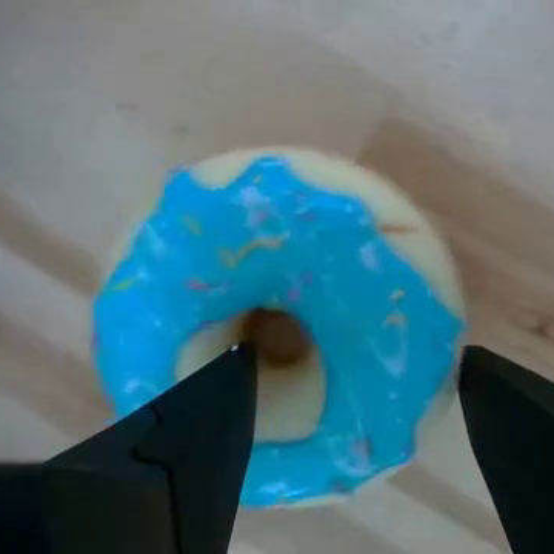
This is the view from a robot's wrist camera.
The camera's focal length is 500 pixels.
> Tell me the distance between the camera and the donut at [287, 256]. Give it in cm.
9.6 cm
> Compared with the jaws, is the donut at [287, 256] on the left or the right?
left
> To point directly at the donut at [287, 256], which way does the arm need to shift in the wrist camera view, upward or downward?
up
